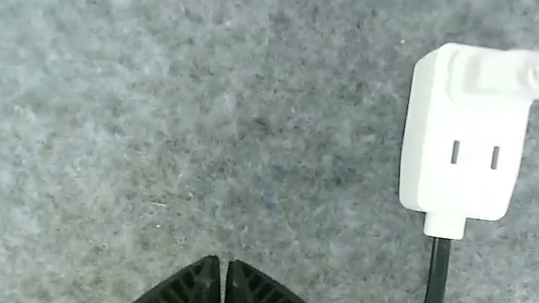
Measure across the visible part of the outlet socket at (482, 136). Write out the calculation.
Physical span ~ 4.8 cm
Edges: (472, 218), (493, 49)
Apparent span = sqrt((493 - 472)**2 + (218 - 49)**2) = 170 px
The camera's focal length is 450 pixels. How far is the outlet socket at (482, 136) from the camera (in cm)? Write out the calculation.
Distance = focal length * physical span / apparent span = 450 * 4.8 / 170 = 12.7 cm
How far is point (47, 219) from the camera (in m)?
0.15
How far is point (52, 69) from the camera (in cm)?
14.3
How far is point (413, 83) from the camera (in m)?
0.15
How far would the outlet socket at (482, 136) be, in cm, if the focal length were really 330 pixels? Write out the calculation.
Distance = focal length * physical span / apparent span = 330 * 4.8 / 170 = 9.3 cm
